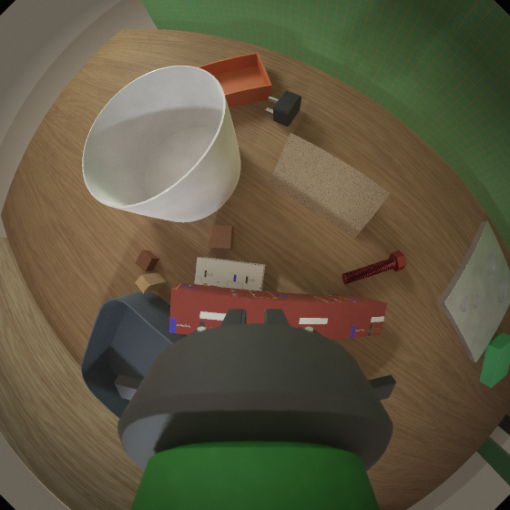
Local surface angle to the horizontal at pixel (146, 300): 90 deg
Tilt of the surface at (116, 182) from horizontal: 88 deg
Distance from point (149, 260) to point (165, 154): 0.18m
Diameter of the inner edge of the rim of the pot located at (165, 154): 0.17m
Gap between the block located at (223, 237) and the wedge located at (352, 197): 0.08m
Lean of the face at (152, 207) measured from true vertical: 1 deg
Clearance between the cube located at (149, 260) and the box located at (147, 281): 0.01m
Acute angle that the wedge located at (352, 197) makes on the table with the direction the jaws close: 31 deg
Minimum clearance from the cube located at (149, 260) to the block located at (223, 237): 0.09m
